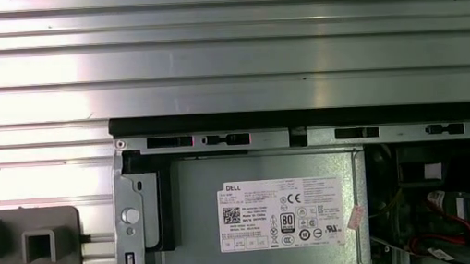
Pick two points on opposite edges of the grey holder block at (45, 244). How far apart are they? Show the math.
True size ≈ 4.8 cm
Edges: (22, 246), (71, 243)
Apparent size = √((71 - 22)² + (246 - 243)²) = 49 px
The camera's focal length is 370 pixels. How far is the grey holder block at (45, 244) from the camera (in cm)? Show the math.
Distance from the camera = focal length · true size / apparent size = 370 · 4.8 / 49 = 36.2 cm
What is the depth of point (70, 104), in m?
0.382
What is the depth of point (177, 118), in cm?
21.5
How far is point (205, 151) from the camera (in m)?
0.215
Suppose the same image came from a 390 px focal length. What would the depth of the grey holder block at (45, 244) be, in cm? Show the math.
Distance from the camera = focal length · true size / apparent size = 390 · 4.8 / 49 = 38.2 cm
